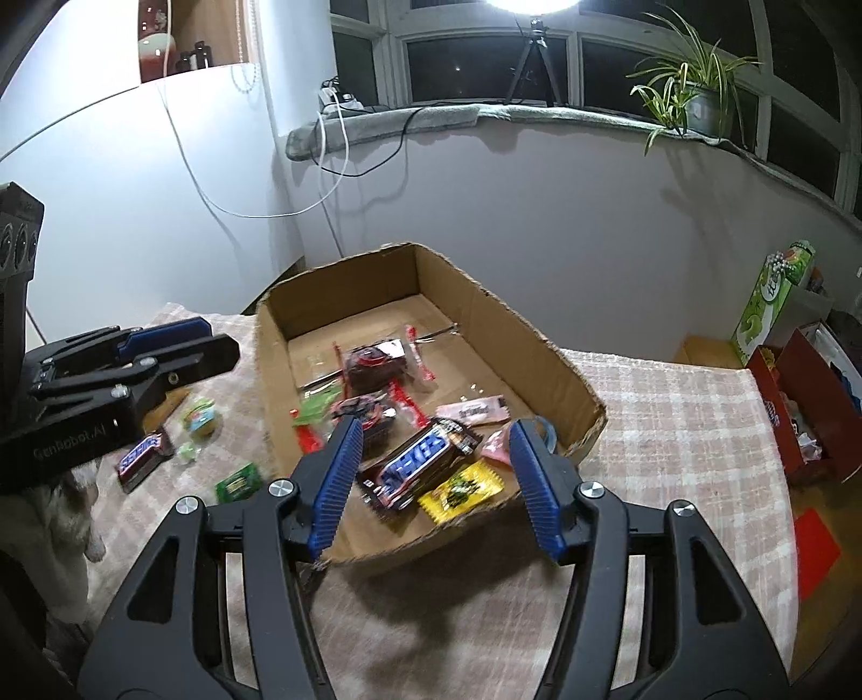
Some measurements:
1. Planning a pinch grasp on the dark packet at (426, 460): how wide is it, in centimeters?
Approx. 3.3 centimeters.
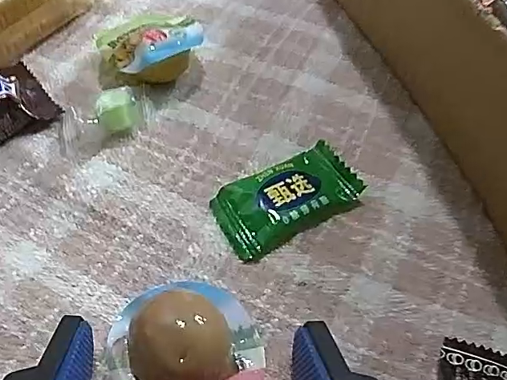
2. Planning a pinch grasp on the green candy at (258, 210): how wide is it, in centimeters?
Approx. 2.3 centimeters.
